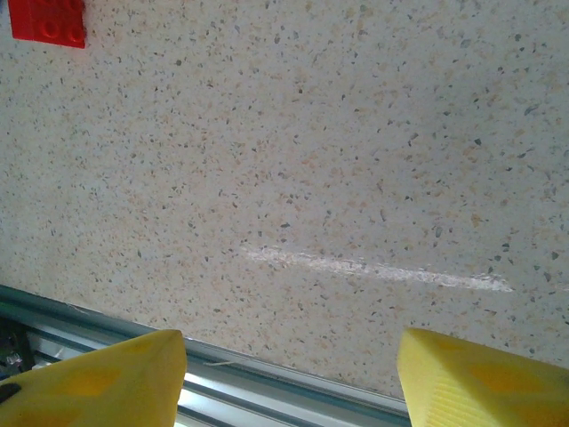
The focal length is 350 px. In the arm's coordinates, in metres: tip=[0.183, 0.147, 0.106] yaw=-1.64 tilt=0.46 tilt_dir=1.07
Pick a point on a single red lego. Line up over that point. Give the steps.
Single red lego: at (49, 22)
Spot straight below the gripper: (368, 236)
Error right in the image ≈ -0.183 m
Error up in the image ≈ 0.115 m
Image right, in the arm's axes = (cos(yaw), sin(yaw)) = (cos(-1.64), sin(-1.64)) = (-0.069, -0.998)
Image up, in the arm's axes = (-sin(yaw), cos(yaw)) = (0.998, -0.069)
Move = error right · image right + error up · image up = -0.183 · (-0.069, -0.998) + 0.115 · (0.998, -0.069) = (0.127, 0.175) m
New position = tip + move = (0.183, 0.147) + (0.127, 0.175) = (0.310, 0.322) m
Distance to move = √(0.127² + 0.175²) = 0.216 m
Lined up before the move (within 0.02 m)? 0.216 ≥ 0.02, so no
